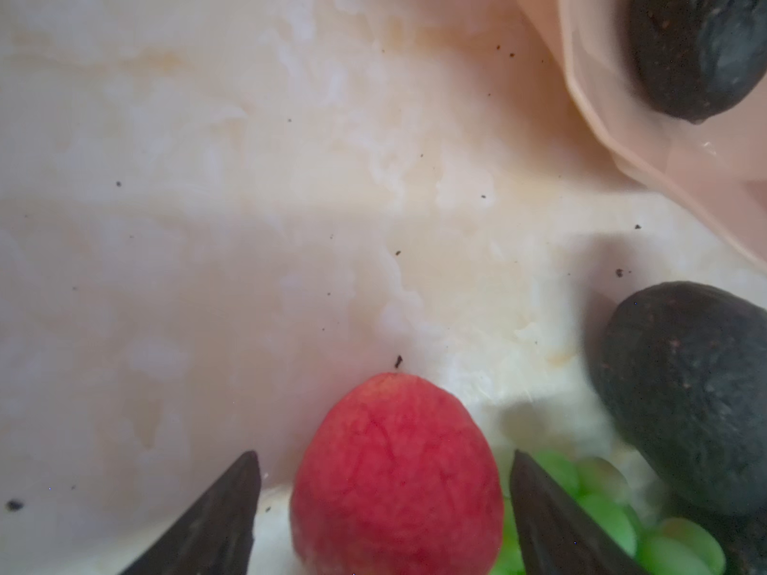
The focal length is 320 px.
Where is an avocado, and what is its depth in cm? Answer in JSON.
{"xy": [689, 370], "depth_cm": 10.8}
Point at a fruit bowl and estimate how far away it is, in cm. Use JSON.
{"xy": [756, 168], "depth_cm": 13.5}
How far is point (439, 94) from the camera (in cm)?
12.3
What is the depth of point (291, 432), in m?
0.113
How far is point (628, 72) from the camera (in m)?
0.141
